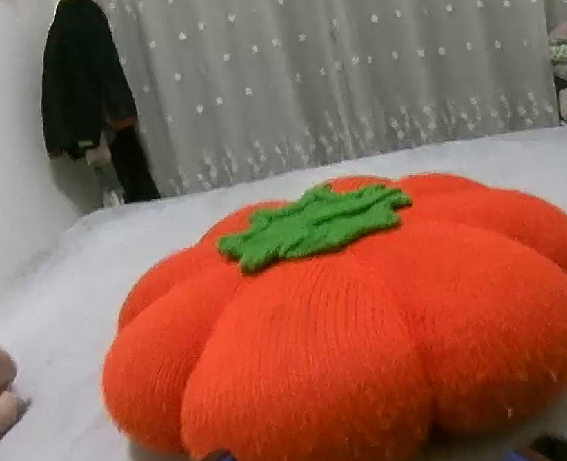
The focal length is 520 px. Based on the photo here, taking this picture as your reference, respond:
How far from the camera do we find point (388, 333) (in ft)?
0.842

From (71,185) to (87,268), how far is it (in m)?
1.561

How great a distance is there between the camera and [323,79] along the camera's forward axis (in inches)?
87.16

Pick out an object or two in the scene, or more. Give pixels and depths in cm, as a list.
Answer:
- starred curtain [327, 14]: 211.8 cm
- knitted orange pumpkin cushion [354, 325]: 26.4 cm

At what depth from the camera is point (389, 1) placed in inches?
80.55

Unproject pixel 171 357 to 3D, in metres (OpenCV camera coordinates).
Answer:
(-0.071, 0.076, 0.309)

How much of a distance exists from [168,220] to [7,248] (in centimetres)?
112.1

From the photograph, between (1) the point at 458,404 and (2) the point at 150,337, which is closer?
(1) the point at 458,404

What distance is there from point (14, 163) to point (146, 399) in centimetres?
209.4

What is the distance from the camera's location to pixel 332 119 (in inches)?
88.81

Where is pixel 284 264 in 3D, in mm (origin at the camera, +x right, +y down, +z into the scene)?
(1, 22, 342)

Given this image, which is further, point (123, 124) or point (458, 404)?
point (123, 124)

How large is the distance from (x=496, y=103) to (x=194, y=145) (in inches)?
54.14

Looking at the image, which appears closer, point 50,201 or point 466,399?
point 466,399

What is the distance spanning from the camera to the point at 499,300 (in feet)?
0.842

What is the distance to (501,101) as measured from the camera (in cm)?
206.5

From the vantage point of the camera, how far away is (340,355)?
0.823 ft

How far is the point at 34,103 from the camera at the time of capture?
2.205 metres
